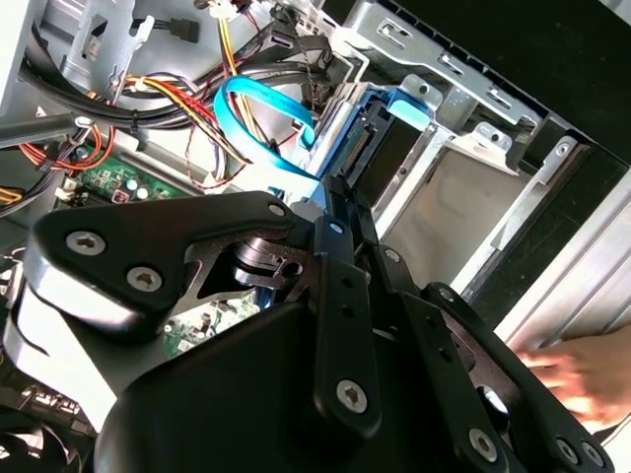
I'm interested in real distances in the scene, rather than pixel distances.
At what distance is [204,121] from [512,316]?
1.082 feet

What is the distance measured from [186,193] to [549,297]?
344mm

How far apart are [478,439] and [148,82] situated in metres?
0.242

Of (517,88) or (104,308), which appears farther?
(517,88)

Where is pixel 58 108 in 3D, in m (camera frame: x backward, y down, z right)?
(-0.245, -0.080, -0.162)

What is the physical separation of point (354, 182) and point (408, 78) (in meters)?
0.046

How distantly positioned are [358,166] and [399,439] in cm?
11.5

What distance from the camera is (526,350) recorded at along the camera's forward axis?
0.384m

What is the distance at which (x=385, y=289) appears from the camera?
0.109m

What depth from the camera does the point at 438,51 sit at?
0.135 m

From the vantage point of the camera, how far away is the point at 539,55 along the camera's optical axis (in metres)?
0.131

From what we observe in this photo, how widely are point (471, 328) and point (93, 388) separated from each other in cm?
9.3

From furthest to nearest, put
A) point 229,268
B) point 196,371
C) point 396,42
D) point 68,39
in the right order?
point 68,39, point 396,42, point 229,268, point 196,371

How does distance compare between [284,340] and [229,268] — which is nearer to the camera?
[284,340]

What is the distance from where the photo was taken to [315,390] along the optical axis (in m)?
0.064

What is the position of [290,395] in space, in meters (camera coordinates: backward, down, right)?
(-0.069, 0.028, -0.004)

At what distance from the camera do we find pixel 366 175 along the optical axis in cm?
16.6

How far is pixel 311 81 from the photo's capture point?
228 mm

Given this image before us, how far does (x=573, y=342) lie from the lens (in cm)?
38.0

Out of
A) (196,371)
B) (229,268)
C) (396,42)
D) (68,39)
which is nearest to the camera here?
(196,371)

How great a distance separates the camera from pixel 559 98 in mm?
136

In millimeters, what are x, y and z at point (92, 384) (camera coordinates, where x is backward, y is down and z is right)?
(-68, 26, -39)

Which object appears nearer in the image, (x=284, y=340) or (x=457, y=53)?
(x=284, y=340)
